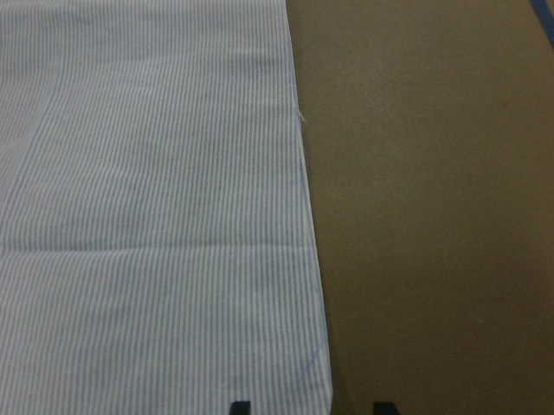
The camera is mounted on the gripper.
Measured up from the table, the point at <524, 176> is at 0.000 meters.
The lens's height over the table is 0.181 meters.
